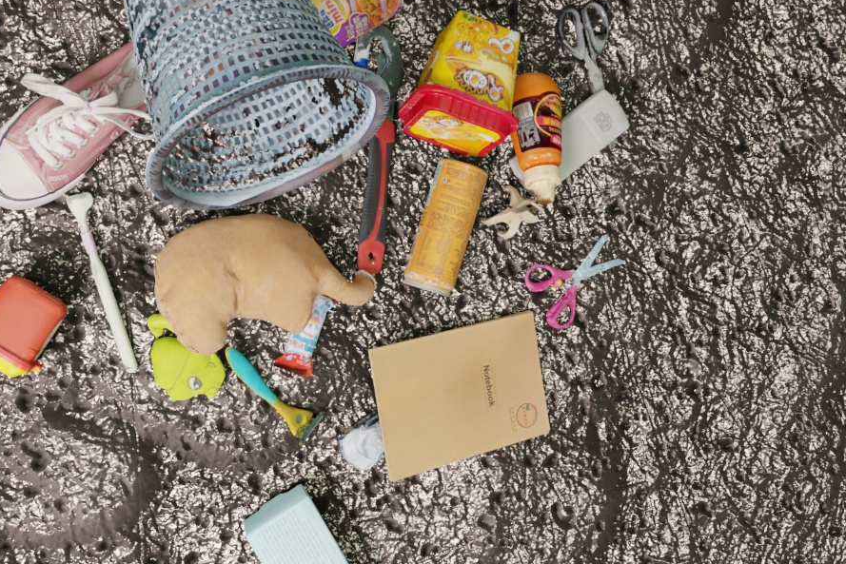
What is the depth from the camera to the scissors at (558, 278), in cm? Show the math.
Edges: (524, 285), (609, 236)
Real span parallel to the image plane ≈ 11.6 cm
Span in the image = √((609 - 524)² + (285 - 236)²) = 98 px
Focal length ≈ 870 px
Depth = focal length · real span / span in the image = 870 · 11.6 / 98 = 103.0 cm
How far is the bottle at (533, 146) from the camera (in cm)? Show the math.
Edges: (539, 72), (539, 202)
Real span parallel to the image plane ≈ 14.6 cm
Span in the image = 202 - 72 = 130 px
Depth = focal length · real span / span in the image = 870 · 14.6 / 130 = 97.7 cm
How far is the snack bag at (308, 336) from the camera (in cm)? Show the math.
Edges: (324, 295), (293, 371)
Real span parallel to the image plane ≈ 8.8 cm
Span in the image = √((324 - 293)² + (371 - 295)²) = 82 px
Depth = focal length · real span / span in the image = 870 · 8.8 / 82 = 93.4 cm
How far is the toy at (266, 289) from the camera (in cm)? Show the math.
Edges: (171, 328), (374, 277)
Real span parallel to the image plane ≈ 21.5 cm
Span in the image = √((374 - 171)² + (328 - 277)²) = 209 px
Depth = focal length · real span / span in the image = 870 · 21.5 / 209 = 89.5 cm
